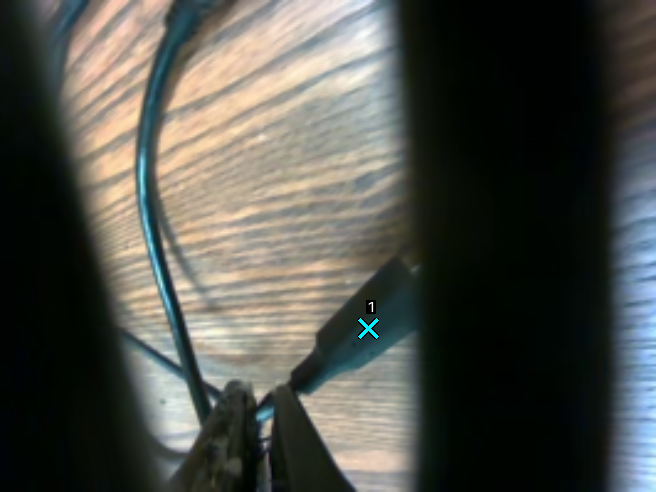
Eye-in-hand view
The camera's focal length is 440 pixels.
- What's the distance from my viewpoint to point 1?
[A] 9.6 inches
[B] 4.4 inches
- B
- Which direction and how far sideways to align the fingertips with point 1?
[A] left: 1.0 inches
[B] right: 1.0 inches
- B
